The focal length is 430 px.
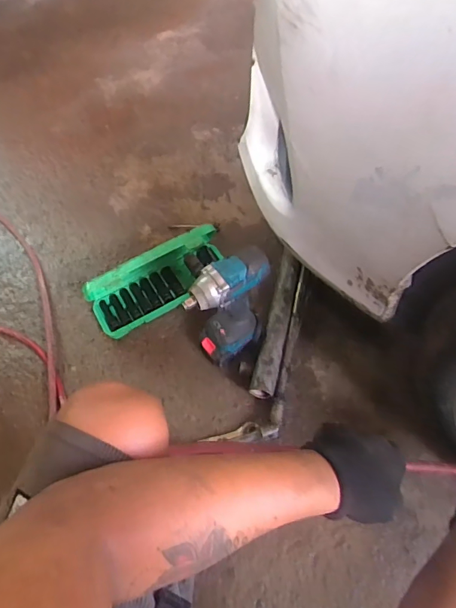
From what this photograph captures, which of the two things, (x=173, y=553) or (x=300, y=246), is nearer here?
(x=173, y=553)

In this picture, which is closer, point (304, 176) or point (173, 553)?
point (173, 553)

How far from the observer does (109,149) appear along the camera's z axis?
119.4 cm

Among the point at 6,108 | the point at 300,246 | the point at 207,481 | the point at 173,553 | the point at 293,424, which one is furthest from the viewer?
the point at 6,108

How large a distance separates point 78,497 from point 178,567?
0.270ft

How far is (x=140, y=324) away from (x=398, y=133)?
61.8 centimetres

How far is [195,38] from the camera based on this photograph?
4.642 ft

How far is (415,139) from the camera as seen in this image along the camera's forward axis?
35.3 centimetres

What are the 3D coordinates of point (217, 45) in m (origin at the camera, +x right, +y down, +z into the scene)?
(-0.034, -0.836, 1.384)

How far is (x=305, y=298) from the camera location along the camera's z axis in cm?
87.6

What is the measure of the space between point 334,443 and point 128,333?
21.78 inches

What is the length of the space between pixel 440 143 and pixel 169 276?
25.48 inches

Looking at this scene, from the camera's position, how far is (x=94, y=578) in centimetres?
23.6

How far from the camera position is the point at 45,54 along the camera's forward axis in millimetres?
1432

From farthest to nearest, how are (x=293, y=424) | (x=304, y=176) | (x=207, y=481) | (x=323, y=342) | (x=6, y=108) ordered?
(x=6, y=108) > (x=323, y=342) > (x=293, y=424) > (x=304, y=176) > (x=207, y=481)

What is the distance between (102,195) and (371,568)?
0.959m

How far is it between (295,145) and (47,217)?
763 millimetres

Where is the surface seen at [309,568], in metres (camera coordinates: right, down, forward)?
(0.121, 0.394, 0.636)

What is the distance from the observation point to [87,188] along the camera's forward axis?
1.099 meters

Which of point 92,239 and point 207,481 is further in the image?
point 92,239

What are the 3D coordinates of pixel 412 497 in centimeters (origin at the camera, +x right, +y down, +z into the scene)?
(28.6, 30.0, 66.3)

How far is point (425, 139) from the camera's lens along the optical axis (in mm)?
344

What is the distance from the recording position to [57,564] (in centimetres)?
22.2
